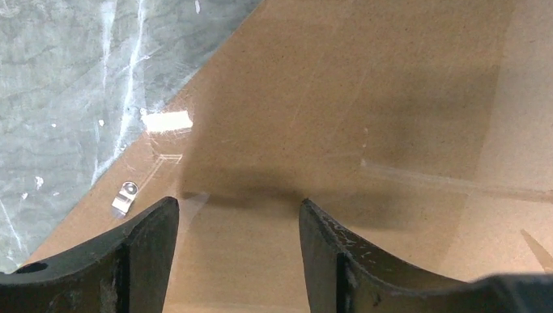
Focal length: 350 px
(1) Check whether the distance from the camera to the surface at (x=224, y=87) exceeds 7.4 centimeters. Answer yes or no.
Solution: yes
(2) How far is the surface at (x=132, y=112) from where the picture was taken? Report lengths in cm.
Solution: 15.1 centimeters
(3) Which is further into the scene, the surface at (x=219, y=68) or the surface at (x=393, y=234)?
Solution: the surface at (x=393, y=234)
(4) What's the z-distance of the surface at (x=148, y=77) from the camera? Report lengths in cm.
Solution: 14.5 centimeters
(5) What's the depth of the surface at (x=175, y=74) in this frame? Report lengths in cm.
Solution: 14.5 centimeters
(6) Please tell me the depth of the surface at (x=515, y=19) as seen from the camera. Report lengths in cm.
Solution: 13.9 centimeters
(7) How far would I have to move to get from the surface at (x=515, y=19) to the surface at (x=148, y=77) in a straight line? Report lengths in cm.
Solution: 14.6 centimeters
